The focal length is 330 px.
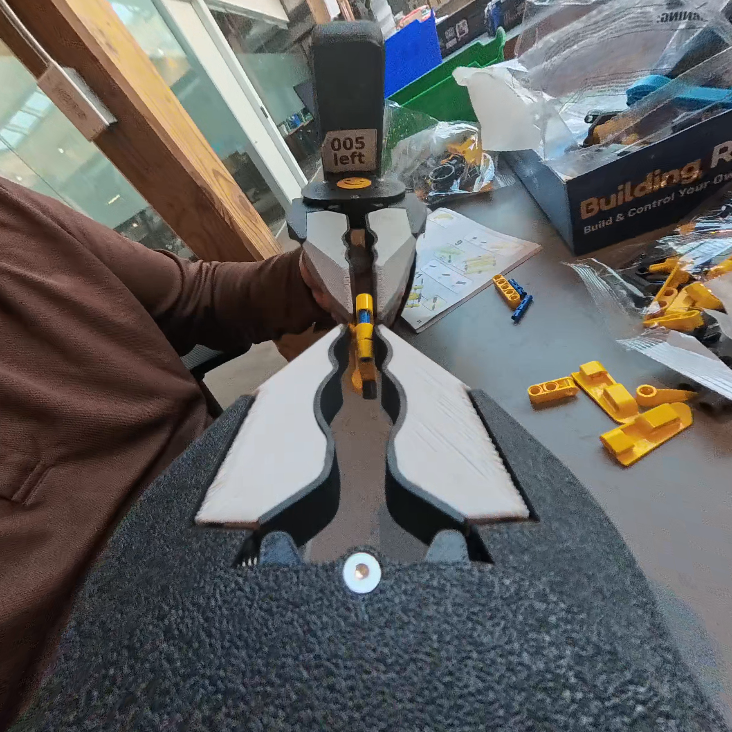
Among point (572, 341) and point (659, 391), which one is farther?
point (572, 341)

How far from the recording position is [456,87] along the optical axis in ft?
1.470

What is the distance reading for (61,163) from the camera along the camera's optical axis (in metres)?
2.972

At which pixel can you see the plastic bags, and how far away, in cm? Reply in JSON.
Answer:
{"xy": [635, 33], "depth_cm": 23.4}

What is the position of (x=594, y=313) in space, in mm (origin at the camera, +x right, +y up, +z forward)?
(143, 34, 207)

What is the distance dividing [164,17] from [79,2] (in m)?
4.084

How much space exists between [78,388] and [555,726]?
1.075 ft

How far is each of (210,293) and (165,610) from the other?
40.1 centimetres

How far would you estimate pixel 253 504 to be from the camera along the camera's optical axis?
0.066m

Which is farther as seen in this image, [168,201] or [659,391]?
[168,201]

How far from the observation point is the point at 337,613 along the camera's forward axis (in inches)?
1.87

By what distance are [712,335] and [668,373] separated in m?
0.026

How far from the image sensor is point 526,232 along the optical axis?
0.298m

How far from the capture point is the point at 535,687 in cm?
4.2

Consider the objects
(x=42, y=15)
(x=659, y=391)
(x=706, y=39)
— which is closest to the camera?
(x=659, y=391)

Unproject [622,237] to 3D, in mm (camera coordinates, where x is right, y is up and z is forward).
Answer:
(181, 92, 233)

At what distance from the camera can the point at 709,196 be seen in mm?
210

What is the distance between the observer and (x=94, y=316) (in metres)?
0.280

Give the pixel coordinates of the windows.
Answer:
(36, 109)
